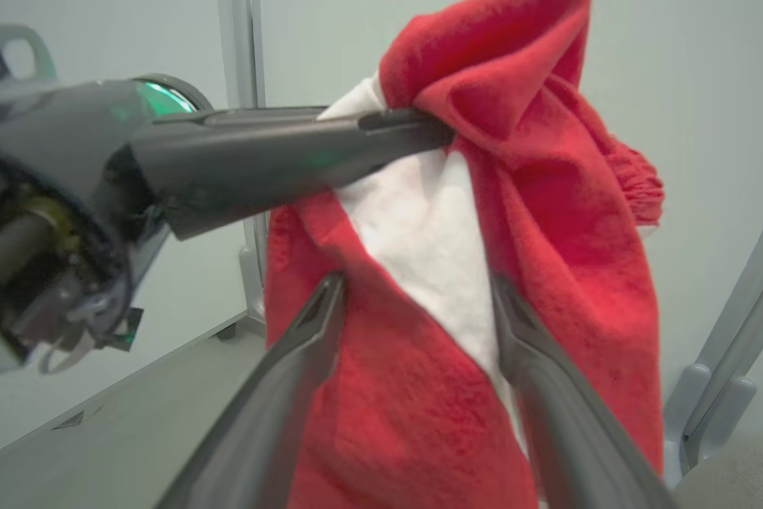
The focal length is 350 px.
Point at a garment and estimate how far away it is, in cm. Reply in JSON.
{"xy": [525, 203], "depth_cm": 10.3}
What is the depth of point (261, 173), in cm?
8.1
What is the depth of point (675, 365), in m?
0.571
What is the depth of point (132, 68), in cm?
50.6
